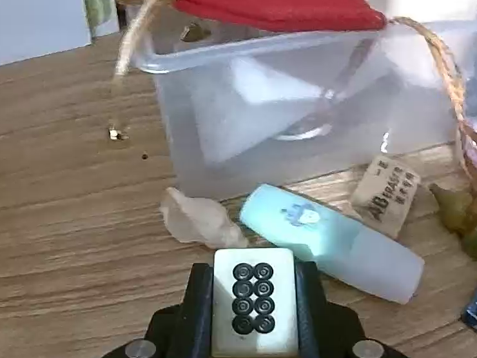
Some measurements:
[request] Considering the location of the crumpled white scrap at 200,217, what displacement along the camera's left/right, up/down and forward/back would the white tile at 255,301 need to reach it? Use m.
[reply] left: 0.020, up: 0.021, forward: 0.033
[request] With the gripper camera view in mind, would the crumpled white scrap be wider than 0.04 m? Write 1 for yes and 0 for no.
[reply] 0
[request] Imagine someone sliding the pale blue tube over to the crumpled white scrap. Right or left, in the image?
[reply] left
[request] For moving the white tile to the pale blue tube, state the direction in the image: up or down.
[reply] up
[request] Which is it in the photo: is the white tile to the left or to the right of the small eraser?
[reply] left
